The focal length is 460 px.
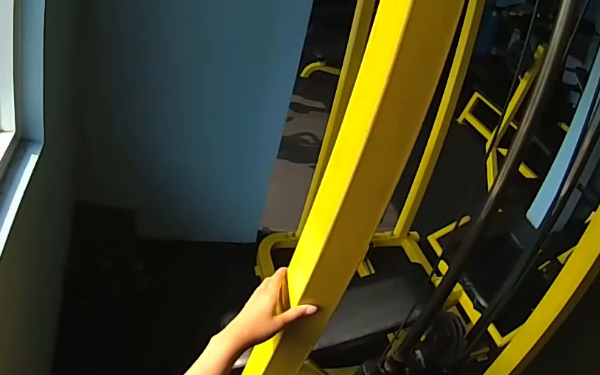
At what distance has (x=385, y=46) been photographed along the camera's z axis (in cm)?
40.9

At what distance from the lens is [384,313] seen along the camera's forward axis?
4.809ft

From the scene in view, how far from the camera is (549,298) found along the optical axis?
88.1 cm

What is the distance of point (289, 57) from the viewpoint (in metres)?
1.82

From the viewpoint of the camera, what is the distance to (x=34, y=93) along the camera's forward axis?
105.8 cm

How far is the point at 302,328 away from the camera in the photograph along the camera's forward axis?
0.60 meters

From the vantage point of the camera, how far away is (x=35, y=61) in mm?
1007

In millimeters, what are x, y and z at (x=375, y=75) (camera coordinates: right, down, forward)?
(74, -105, 425)

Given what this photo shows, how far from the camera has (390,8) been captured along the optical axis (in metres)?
0.40

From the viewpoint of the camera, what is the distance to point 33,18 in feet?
3.10

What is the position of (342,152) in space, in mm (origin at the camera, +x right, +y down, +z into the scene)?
(46, -37, 488)
